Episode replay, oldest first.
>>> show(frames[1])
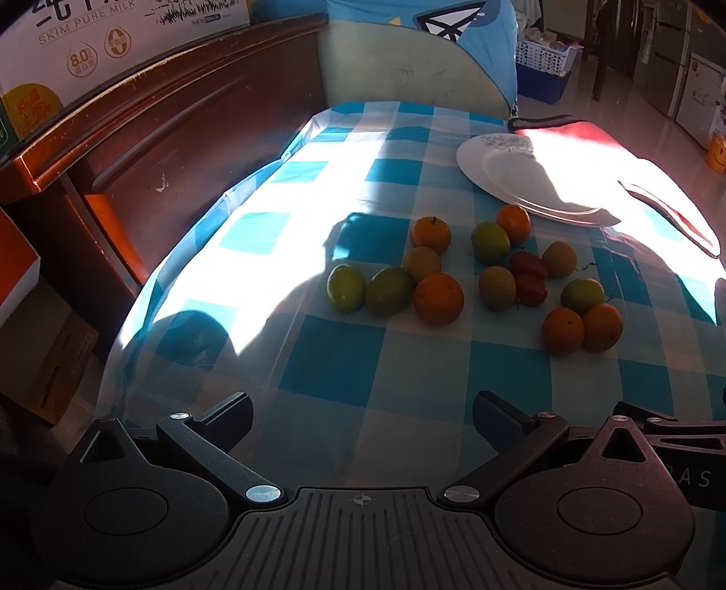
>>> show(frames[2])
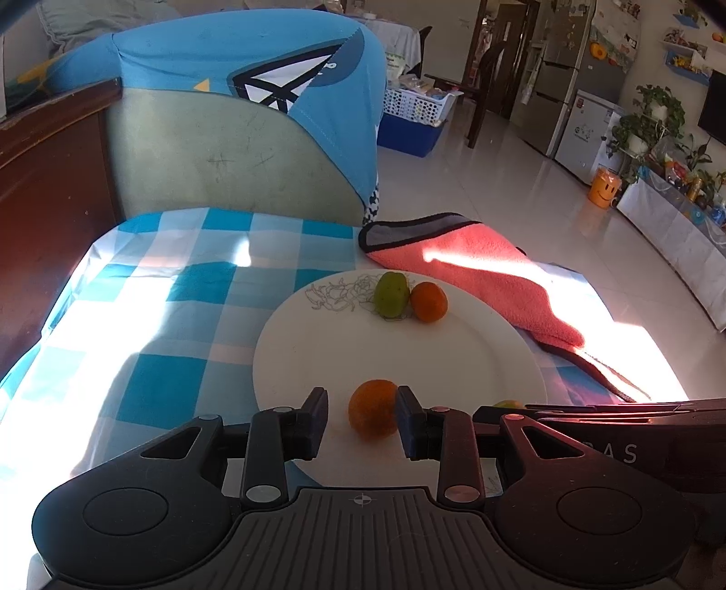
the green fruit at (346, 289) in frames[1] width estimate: 25 mm.
